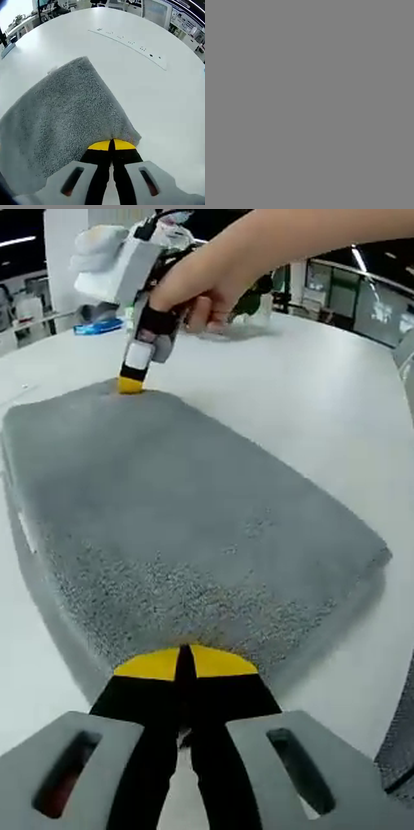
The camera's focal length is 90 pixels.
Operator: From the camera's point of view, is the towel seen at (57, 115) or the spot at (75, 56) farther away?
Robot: the spot at (75, 56)
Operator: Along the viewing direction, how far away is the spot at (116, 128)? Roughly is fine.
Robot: 0.11 m
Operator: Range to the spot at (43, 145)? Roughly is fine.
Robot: 0.10 m
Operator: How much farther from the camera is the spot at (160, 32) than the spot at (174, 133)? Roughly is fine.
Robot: 0.20 m
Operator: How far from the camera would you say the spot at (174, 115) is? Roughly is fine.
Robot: 0.14 m
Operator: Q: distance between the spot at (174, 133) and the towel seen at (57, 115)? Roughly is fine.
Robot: 0.21 m
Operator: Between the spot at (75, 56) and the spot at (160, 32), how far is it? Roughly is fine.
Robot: 0.54 m
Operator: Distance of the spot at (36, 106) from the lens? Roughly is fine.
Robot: 0.12 m
